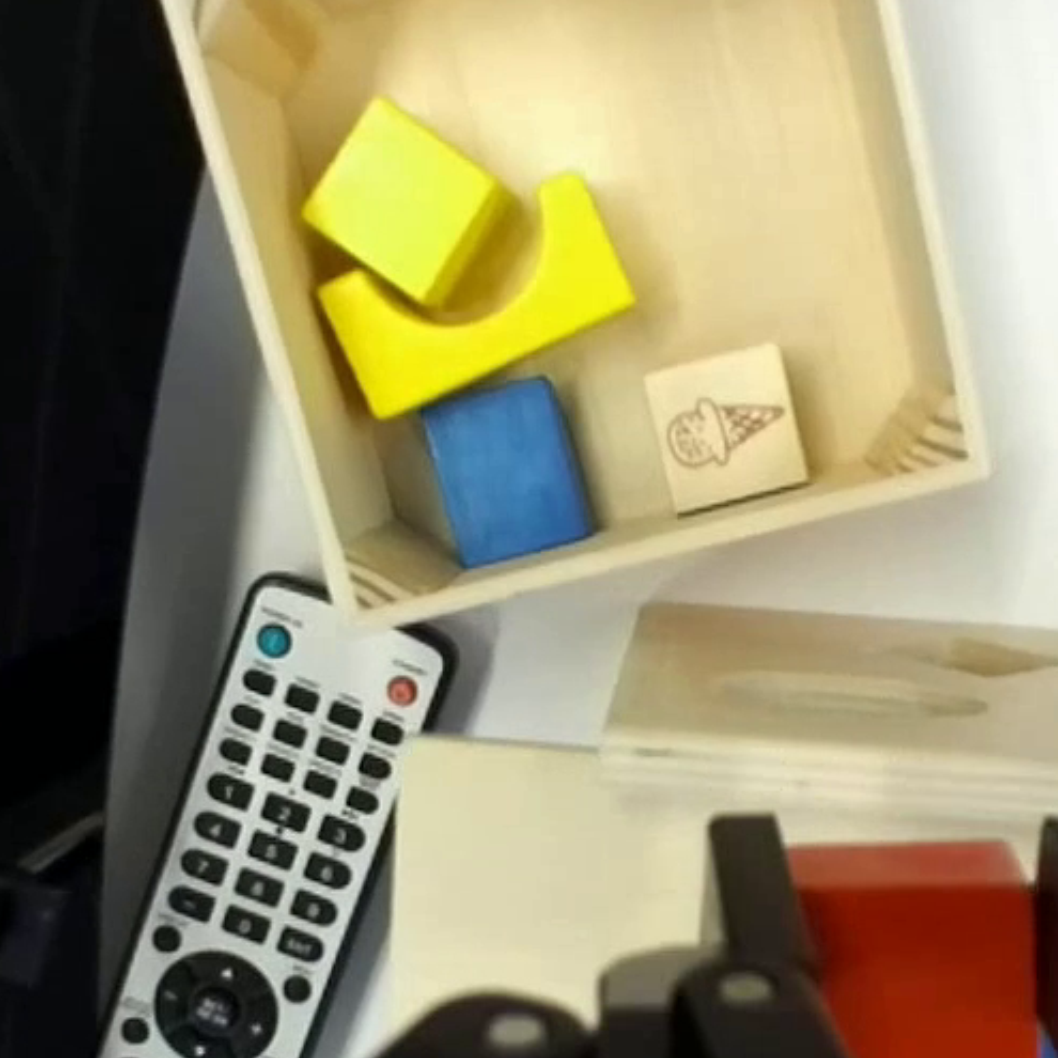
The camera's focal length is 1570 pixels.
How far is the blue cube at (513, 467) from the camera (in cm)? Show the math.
Real size ≈ 3.4 cm
Endpoints: (429, 489), (576, 452)
Size in pixels = √((576 - 429)² + (489 - 452)²) = 152 px
Depth = focal length · real size / size in pixels = 1570 · 3.4 / 152 = 35.1 cm
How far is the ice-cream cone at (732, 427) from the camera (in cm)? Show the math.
Real size ≈ 2.9 cm
Endpoints: (663, 443), (796, 413)
Size in pixels = √((796 - 663)² + (443 - 413)²) = 136 px
Depth = focal length · real size / size in pixels = 1570 · 2.9 / 136 = 33.5 cm
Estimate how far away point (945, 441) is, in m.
0.304
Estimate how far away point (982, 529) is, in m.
0.361
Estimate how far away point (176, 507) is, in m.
0.375
